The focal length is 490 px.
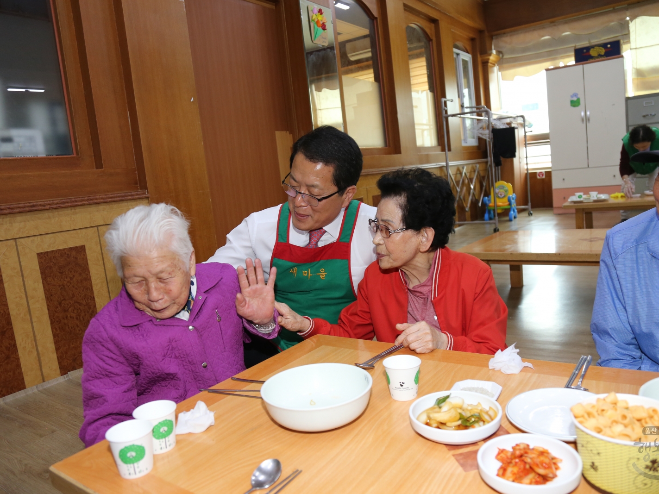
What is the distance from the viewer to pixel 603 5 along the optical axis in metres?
8.37

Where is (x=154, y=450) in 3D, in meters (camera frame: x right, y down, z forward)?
(-0.34, 0.39, 0.95)

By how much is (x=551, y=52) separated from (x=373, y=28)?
14.7ft

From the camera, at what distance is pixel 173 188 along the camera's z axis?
11.9ft

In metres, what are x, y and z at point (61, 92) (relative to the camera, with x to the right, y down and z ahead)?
(-1.73, -1.00, 3.18)

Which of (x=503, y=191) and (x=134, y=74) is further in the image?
(x=503, y=191)

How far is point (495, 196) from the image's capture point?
8.05m

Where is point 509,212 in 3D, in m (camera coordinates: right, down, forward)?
(3.29, -0.63, 8.90)

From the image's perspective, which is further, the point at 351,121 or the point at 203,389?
the point at 351,121

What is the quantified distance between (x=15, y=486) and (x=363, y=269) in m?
1.68

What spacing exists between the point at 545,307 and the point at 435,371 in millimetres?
3142

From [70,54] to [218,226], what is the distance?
1.66 metres

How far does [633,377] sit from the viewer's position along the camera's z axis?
1.05 m

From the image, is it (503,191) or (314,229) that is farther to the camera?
(503,191)

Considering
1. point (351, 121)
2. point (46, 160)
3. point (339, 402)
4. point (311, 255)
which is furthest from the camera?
point (351, 121)

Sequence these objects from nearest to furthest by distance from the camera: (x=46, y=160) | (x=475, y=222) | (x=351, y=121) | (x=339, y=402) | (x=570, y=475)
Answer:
(x=570, y=475), (x=339, y=402), (x=46, y=160), (x=351, y=121), (x=475, y=222)

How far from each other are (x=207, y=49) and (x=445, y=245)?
324 cm

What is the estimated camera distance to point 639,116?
7.87 m

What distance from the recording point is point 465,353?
1.28m

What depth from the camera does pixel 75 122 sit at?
10.5ft

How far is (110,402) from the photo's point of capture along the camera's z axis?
4.11 ft

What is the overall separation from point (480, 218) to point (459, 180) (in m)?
1.22

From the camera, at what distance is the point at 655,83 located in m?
8.18
